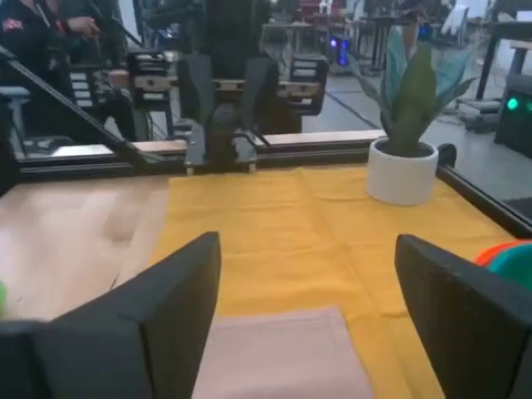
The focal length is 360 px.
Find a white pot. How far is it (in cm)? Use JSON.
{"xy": [400, 176], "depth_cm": 50.4}
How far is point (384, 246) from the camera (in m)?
0.431
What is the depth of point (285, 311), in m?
0.338
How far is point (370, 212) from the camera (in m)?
0.505
